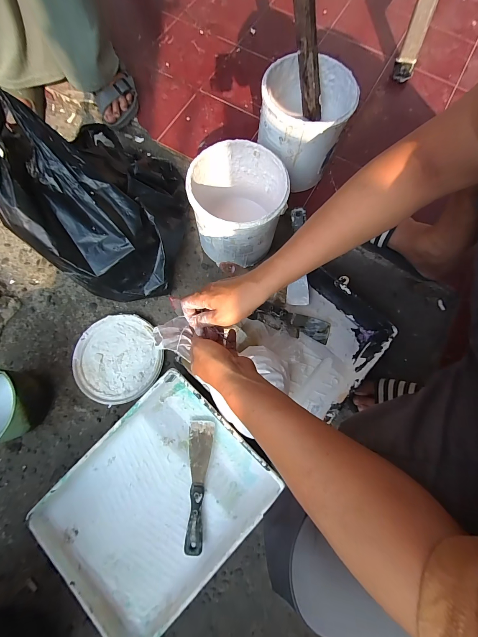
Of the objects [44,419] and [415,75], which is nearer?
[44,419]

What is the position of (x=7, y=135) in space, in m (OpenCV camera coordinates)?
(-0.414, -0.330, 0.471)

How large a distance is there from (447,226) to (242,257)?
371mm

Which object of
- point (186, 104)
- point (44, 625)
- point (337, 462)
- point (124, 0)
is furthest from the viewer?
point (124, 0)

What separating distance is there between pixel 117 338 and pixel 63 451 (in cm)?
23.5

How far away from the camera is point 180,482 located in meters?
0.523

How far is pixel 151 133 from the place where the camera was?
68.7cm

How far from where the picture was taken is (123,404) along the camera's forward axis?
22.38 inches

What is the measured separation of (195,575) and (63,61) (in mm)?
1054

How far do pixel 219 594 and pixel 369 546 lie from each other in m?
0.477

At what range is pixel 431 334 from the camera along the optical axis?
625 millimetres

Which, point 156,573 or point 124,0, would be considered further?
point 124,0

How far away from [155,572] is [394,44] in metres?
1.431

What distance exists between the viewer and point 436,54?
78.0 cm

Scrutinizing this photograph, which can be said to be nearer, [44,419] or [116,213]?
[116,213]

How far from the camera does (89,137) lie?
597 mm

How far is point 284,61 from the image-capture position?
502 mm

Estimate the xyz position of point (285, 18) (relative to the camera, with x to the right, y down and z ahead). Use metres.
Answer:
(0.143, -0.929, 0.789)

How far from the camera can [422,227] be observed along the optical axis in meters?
0.521

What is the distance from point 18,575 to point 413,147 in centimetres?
88.1

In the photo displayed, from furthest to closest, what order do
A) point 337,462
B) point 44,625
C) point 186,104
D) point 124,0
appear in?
1. point 124,0
2. point 186,104
3. point 44,625
4. point 337,462

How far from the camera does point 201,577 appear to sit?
47.1 centimetres

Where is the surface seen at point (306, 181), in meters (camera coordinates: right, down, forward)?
(0.158, -0.325, 0.624)
